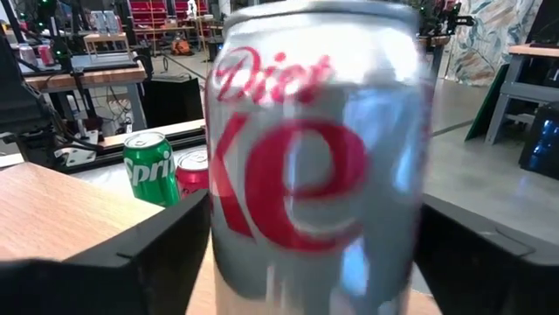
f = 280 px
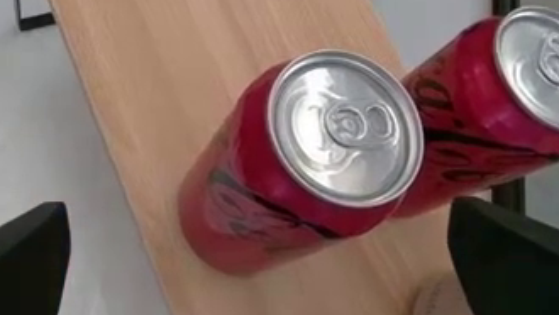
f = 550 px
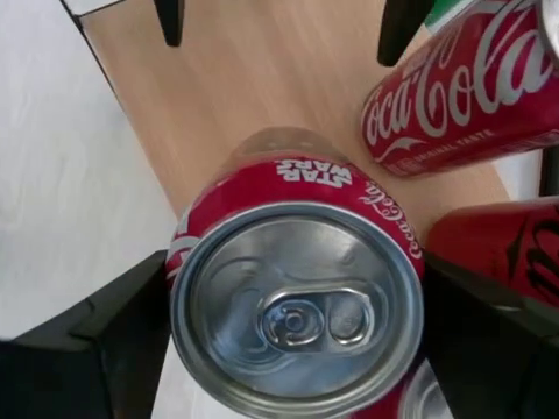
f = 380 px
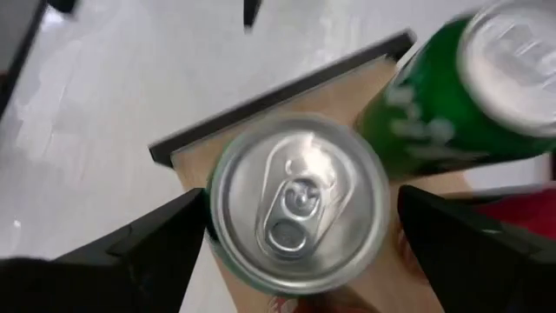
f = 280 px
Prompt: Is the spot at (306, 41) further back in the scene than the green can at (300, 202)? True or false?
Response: true

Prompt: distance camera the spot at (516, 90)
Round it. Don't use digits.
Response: ten centimetres

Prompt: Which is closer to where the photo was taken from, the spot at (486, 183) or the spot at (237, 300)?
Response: the spot at (237, 300)

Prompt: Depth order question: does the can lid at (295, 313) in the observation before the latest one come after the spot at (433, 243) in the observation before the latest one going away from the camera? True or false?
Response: false

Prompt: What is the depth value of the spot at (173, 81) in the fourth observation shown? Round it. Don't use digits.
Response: thirty-eight centimetres

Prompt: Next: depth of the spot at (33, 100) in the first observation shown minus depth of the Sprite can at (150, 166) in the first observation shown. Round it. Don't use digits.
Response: eleven centimetres

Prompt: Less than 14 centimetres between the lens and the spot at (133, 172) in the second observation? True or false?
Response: false

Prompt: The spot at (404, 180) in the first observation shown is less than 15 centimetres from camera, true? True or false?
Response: true

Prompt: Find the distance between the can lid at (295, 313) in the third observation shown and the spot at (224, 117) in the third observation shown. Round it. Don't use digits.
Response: seventeen centimetres

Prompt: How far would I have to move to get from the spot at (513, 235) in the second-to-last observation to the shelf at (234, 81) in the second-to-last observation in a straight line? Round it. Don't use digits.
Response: seventeen centimetres

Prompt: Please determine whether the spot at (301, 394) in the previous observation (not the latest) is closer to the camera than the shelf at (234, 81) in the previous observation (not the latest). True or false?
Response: true

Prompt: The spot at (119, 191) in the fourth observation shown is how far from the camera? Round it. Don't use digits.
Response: thirty-five centimetres

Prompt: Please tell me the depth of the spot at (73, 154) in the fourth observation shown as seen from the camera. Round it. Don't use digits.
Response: thirty-five centimetres

